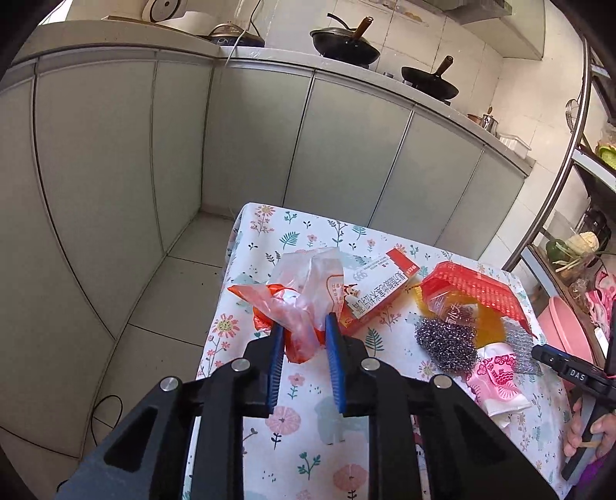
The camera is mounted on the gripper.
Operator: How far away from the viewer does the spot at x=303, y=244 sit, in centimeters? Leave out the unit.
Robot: 26.5
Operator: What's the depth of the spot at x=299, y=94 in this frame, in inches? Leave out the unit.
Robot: 27.5
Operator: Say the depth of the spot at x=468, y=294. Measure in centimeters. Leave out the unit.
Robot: 15.4
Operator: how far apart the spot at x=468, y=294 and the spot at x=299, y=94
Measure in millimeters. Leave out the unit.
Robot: 846
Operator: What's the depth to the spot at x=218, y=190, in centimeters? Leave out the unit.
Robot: 96.4
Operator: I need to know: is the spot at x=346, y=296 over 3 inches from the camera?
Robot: yes
